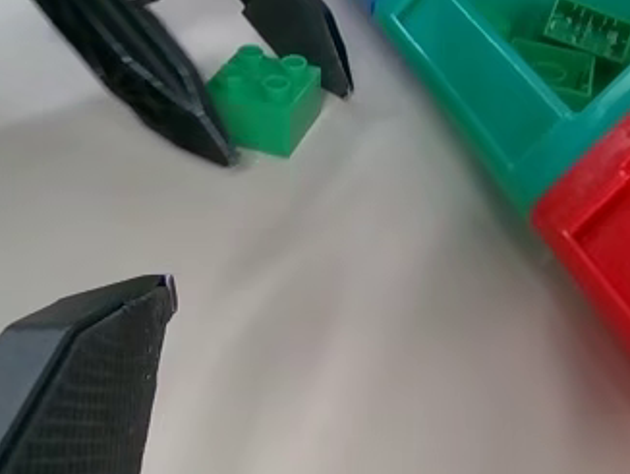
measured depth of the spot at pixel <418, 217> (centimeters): 23.6
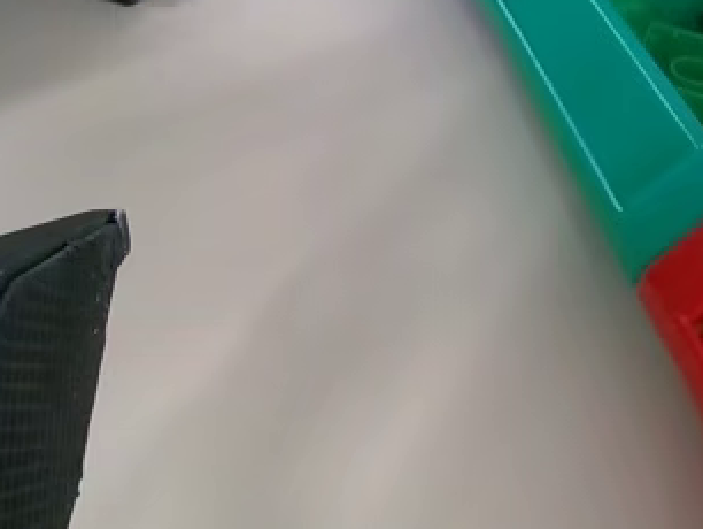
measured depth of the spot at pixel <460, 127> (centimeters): 24.5
